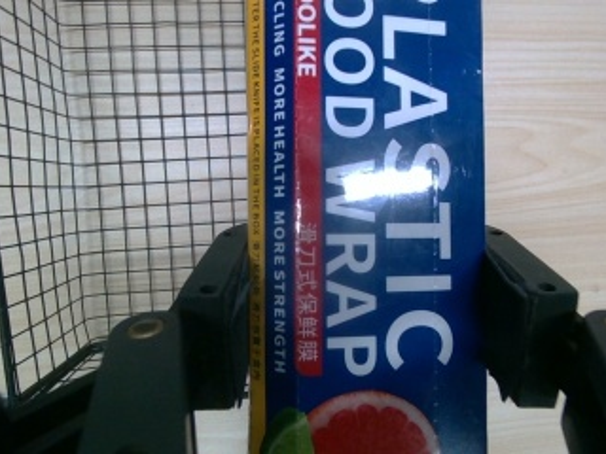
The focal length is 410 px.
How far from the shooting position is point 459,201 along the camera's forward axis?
73 mm

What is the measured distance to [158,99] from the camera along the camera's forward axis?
239 millimetres

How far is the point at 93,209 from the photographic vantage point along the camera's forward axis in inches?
9.43

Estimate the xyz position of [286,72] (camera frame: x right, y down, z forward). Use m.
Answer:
(-0.003, -0.026, 0.068)

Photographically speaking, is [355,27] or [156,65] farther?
[156,65]

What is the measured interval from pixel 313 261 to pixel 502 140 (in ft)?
0.777

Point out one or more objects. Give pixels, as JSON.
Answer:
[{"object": "wire basket", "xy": [108, 142]}]

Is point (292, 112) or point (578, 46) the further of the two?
point (578, 46)

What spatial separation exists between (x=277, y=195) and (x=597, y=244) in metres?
0.288

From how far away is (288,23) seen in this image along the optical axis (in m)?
0.068

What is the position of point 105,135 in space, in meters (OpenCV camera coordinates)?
(-0.113, -0.053, 0.239)

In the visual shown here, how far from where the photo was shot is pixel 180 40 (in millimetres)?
237

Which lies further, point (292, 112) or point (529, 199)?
point (529, 199)

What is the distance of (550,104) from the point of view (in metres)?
0.259

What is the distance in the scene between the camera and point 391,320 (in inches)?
2.74

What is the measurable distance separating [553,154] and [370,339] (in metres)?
0.255

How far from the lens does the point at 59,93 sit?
235 mm

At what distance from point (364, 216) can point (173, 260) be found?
0.199 m
